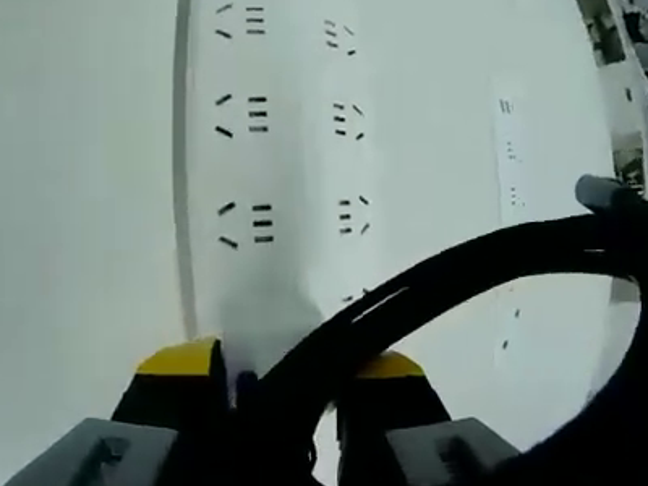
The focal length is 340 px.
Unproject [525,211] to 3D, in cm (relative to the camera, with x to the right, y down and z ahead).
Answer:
(20.9, -2.5, 30.9)

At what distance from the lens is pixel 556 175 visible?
35.4 cm

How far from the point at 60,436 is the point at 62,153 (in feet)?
0.509

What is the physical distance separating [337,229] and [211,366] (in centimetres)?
8.9

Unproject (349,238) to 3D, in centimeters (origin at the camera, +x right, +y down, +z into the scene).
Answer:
(1.2, -0.2, 16.3)

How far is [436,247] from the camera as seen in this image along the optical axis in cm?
23.9

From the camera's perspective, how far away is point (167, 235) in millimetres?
150

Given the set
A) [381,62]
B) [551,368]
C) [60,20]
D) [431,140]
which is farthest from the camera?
[551,368]

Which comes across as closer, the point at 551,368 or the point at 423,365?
the point at 423,365

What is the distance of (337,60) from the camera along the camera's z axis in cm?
15.2

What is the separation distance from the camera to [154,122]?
0.141 m

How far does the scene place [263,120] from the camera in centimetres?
13.9

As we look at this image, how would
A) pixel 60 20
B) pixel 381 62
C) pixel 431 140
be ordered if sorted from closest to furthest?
pixel 60 20
pixel 381 62
pixel 431 140

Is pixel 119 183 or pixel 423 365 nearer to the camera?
pixel 119 183

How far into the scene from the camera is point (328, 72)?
0.149 m

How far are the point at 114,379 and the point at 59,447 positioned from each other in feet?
0.368

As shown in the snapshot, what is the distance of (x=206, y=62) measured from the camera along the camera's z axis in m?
0.132

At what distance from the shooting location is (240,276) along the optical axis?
0.144 metres

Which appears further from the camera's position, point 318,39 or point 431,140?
point 431,140

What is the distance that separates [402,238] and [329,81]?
0.113 metres

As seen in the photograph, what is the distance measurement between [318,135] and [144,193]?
0.085 meters

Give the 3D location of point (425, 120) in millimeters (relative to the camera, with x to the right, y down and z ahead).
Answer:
(74, -84, 225)

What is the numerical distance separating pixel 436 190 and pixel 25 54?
26.8 cm
